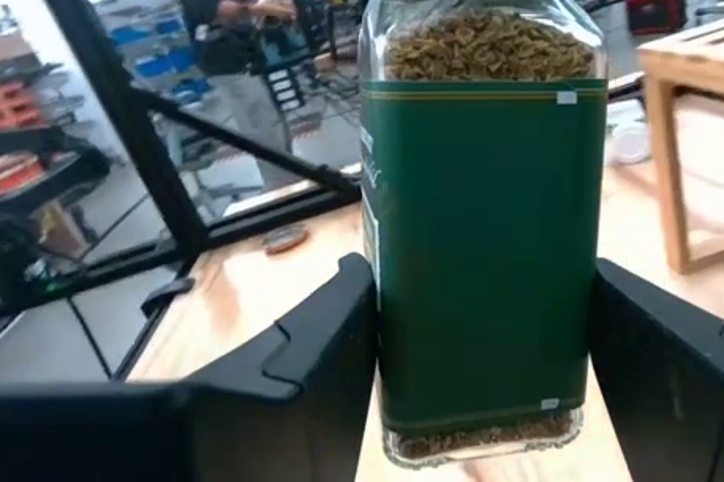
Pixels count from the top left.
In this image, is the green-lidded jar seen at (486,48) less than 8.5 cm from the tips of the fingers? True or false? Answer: true
